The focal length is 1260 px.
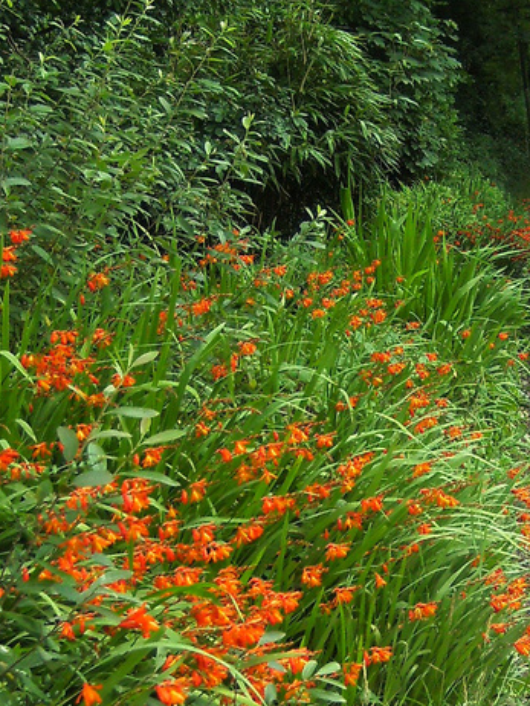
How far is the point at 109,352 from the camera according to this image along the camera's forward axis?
151 inches

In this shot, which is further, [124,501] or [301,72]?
[301,72]

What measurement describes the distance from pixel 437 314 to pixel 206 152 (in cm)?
188

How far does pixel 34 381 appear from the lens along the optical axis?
10.9 feet

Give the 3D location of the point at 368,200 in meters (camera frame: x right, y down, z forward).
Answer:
(0.75, -1.07, 9.04)

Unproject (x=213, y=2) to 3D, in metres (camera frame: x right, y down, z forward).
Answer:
(-0.29, -2.03, 7.59)

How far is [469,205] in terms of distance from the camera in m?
11.4

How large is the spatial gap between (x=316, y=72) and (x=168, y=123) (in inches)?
135

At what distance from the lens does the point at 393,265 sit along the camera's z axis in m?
6.91

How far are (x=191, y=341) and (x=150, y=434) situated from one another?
693 millimetres

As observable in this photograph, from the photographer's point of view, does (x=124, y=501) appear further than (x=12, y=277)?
No

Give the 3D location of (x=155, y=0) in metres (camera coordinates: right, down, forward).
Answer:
(-0.64, -2.09, 7.82)

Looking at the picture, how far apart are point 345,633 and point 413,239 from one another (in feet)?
14.1

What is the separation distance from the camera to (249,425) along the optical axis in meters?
3.87

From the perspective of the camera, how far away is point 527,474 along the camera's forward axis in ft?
18.4

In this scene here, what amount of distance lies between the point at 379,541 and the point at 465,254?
5024mm

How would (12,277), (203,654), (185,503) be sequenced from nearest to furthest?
(203,654)
(185,503)
(12,277)

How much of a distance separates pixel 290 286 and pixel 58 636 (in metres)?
3.44

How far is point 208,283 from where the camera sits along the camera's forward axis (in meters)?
5.11

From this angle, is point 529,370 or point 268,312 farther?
point 529,370

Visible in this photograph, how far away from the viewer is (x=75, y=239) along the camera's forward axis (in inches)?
169

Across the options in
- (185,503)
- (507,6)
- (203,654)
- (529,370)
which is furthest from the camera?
(507,6)

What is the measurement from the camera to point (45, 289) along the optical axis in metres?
3.90
